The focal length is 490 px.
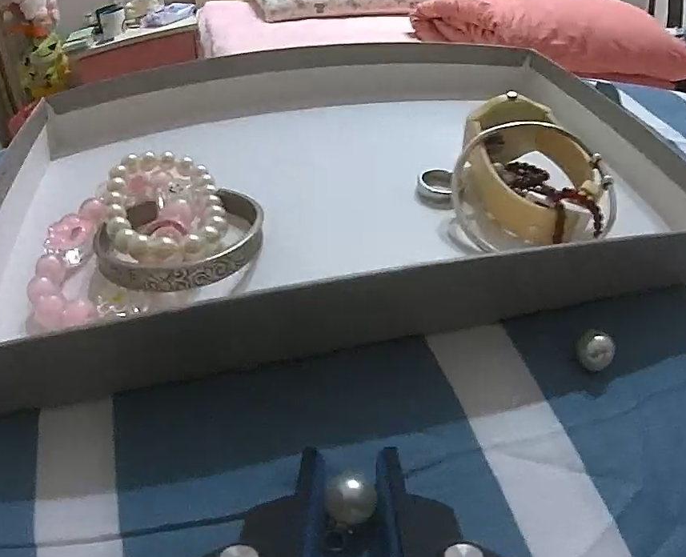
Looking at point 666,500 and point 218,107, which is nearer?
point 666,500

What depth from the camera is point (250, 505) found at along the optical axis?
0.116 metres

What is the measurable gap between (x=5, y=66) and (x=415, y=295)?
2.194 metres

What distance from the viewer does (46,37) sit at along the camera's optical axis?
147.9 centimetres

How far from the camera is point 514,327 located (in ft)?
0.529

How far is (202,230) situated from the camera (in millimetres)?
178

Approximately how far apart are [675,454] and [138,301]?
186 millimetres

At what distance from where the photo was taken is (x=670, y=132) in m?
0.312

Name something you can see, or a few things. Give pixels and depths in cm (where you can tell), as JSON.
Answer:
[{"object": "watch", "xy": [528, 183]}, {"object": "tray", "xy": [320, 335], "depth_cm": 14.2}]

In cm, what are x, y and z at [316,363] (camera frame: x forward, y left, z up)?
(15.0, 0.8, -2.6)

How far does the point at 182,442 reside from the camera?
0.423ft

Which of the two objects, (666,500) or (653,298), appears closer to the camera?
(666,500)

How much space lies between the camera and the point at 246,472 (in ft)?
0.403

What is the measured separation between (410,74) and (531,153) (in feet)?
0.315

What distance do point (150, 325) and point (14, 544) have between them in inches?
3.06

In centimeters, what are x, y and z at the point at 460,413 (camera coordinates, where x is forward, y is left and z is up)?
(13.7, -3.4, -3.9)

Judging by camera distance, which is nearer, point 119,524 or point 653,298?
point 119,524

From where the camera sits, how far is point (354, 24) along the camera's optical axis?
1454mm
